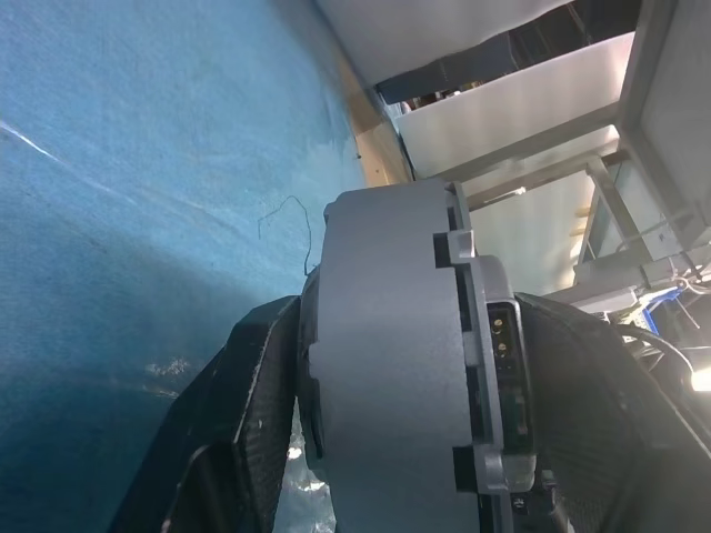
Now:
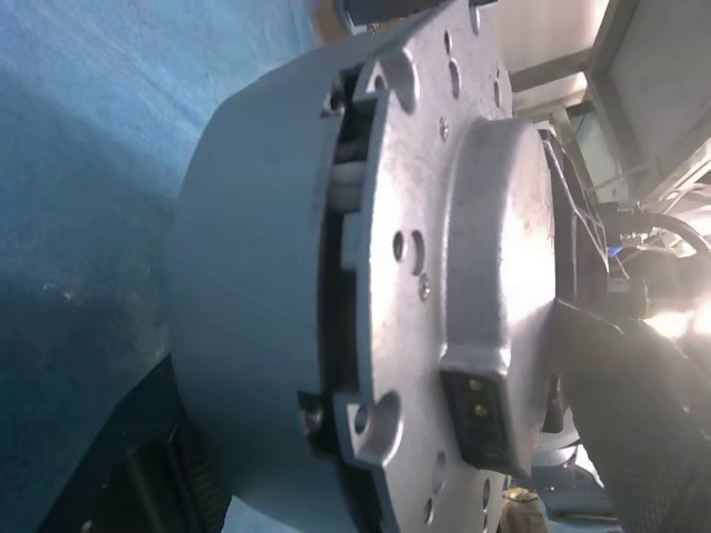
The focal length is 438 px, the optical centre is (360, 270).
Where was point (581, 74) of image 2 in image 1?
[612, 127]
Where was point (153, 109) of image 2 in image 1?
[222, 244]
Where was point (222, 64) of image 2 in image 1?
[272, 188]
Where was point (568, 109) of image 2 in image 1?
[603, 158]
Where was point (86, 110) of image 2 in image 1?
[178, 261]
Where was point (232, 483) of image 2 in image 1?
on the gripper
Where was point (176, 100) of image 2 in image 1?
[238, 231]
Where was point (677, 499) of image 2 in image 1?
out of view
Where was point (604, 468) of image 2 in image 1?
on the gripper
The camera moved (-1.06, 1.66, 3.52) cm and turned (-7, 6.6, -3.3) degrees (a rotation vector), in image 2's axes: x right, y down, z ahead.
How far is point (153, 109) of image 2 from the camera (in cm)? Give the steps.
In image 1: (222, 244)
Lens distortion: small
With the camera's turn undone = (222, 244) rotated by (7, -6.6, 3.3) degrees = (165, 177)
Parallax in y = 177 − 109 = 68 px
Pixels from centre = 177 − 270 = -93 px
Depth = (focal length × move down − pixels from centre × move ahead) ÷ parallax = (438 × 1.66 − (-93) × 3.52) ÷ 68 = (727.08 − (-327.36)) ÷ 68 = 1054.44 ÷ 68 = 15.5 cm
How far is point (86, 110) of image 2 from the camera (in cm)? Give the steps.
In image 1: (178, 261)
Lens distortion: too large to triangulate
Depth by eye ≈ 11.6 cm
